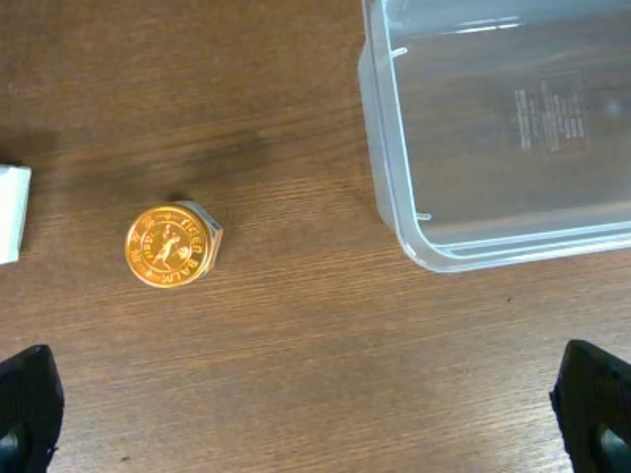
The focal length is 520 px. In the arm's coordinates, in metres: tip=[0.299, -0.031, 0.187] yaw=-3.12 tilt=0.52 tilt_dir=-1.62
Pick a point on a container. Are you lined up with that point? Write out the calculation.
Container: pixel (590, 54)
Where the gripper would land: (297, 271)
Error right in the image ≈ 0.176 m
Error up in the image ≈ 0.131 m
Image right, in the arm's axes = (cos(yaw), sin(yaw)) = (cos(-3.12), sin(-3.12)) = (-1.000, -0.022)
Image up, in the arm's axes = (-sin(yaw), cos(yaw)) = (0.022, -1.000)
Move = error right × image right + error up × image up = 0.176 × (-1.000, -0.022) + 0.131 × (0.022, -1.000) = (-0.173, -0.135) m
Goal = tip + move = (0.299, -0.031) + (-0.173, -0.135) = (0.126, -0.166) m
Distance to move = √((-0.173)² + (-0.135)²) = 0.219 m
Lined up (within 0.02 m)? 0.219 ≥ 0.02, so no
